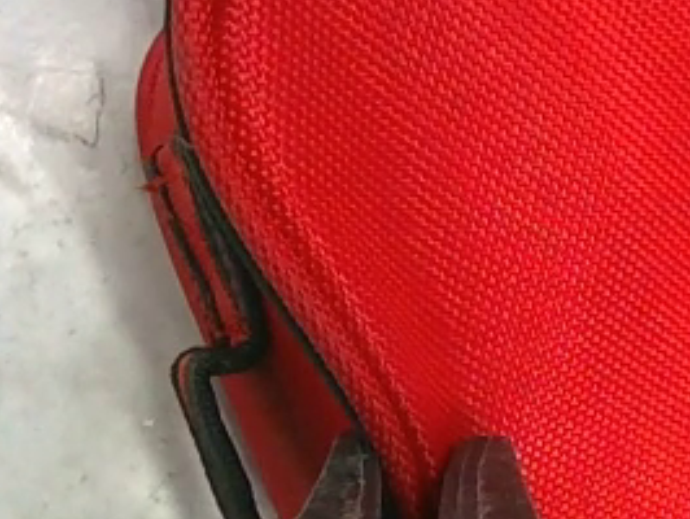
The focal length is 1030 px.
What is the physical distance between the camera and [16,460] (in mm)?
211

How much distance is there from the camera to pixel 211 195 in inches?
5.05

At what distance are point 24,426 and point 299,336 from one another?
4.08 inches

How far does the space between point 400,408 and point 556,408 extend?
0.025 m

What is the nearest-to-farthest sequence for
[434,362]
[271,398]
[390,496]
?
[390,496], [434,362], [271,398]

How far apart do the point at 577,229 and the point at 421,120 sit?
2.8 centimetres

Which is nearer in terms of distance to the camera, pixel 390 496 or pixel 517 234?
pixel 390 496

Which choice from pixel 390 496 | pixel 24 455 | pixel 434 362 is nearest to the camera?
pixel 390 496

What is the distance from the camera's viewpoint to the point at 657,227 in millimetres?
148

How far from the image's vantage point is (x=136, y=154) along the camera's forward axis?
22.1 cm

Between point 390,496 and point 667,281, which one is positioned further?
point 667,281

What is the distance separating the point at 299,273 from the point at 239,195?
12 millimetres

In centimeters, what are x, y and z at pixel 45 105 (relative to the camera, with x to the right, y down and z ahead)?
(-5.9, -3.1, 21.6)

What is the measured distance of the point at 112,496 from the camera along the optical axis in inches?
8.51

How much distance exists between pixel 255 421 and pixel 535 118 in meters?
0.067

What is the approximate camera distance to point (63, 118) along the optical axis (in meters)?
0.217

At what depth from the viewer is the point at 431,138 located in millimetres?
137

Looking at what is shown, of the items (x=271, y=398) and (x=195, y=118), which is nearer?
(x=195, y=118)

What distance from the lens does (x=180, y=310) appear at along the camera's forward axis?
222mm

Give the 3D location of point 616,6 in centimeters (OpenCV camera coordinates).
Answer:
(3.9, -3.7, 14.7)

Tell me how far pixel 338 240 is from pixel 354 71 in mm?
22

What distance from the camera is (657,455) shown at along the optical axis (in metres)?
0.146

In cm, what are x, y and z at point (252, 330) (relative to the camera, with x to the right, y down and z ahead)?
(-1.3, 1.0, 14.9)
